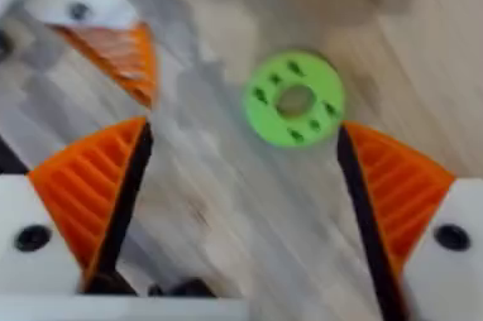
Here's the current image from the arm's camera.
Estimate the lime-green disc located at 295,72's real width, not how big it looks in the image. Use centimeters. It measures about 9.1cm.
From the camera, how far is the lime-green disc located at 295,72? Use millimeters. 416mm or so.
